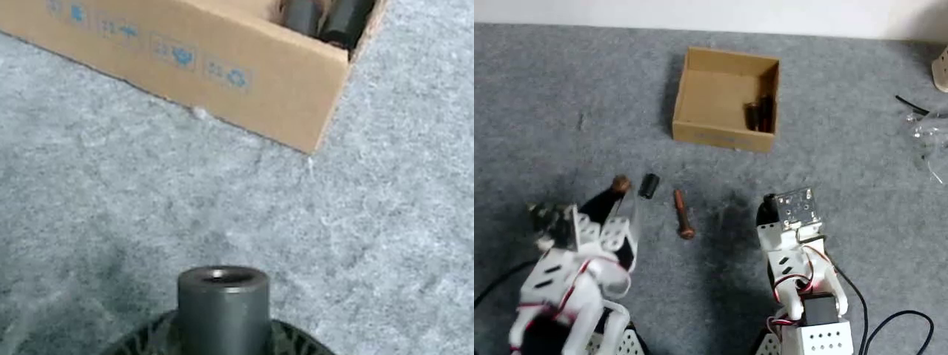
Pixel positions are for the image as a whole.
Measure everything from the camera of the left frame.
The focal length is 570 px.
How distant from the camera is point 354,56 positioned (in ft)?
0.659

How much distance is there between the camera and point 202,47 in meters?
0.214

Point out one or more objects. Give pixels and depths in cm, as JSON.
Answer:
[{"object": "box", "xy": [152, 37], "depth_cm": 22.1}]

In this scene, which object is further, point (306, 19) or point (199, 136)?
point (306, 19)

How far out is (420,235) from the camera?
0.713 feet

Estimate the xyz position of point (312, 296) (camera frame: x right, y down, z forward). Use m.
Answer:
(0.026, 0.042, 0.196)

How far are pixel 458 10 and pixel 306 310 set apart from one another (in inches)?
7.90

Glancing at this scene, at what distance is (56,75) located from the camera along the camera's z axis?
0.802ft

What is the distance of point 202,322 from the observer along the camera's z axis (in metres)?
0.109

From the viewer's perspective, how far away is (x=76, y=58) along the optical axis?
0.246 metres

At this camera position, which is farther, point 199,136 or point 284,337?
point 199,136

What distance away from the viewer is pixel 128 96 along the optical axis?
0.243m

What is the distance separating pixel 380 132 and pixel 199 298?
16.1cm

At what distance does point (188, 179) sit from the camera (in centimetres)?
22.0

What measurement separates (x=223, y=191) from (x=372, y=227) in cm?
5.9

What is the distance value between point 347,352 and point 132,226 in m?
0.086

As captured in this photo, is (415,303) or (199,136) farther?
(199,136)

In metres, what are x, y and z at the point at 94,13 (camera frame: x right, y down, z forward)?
(-0.053, -0.061, 0.223)
